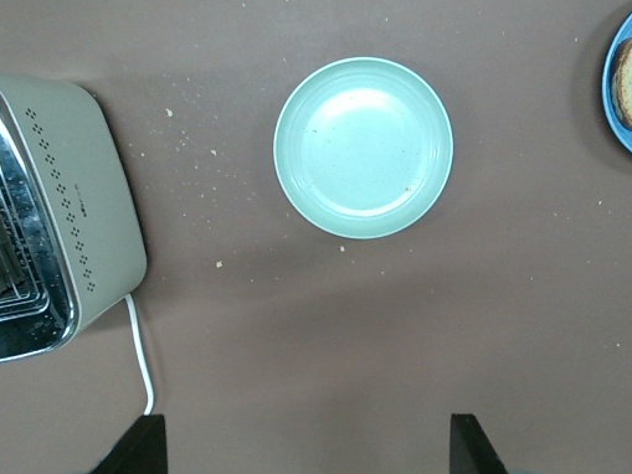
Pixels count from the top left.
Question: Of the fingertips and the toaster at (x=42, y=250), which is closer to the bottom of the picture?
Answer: The fingertips are nearer the bottom of the picture than the toaster at (x=42, y=250).

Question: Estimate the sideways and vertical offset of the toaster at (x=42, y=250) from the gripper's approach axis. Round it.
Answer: In the gripper's frame, pointing the fingers straight at the toaster at (x=42, y=250) calls for a shift of 24 centimeters to the left and 4 centimeters up.

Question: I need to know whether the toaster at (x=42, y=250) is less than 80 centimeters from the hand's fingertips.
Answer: yes

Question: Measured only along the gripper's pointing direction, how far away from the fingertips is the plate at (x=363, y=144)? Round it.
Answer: 40 centimeters or so.

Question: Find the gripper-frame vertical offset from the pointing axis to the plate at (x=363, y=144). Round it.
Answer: A correction of 14 centimeters up.

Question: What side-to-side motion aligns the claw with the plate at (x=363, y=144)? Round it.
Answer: 4 centimeters to the right to line up with the plate at (x=363, y=144).

